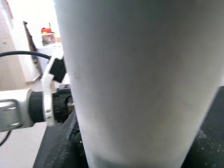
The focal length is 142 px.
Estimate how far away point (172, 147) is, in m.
0.060
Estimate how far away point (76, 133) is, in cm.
6.7
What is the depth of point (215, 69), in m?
0.046
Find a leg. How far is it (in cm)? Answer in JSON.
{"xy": [139, 80], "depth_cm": 4.4}
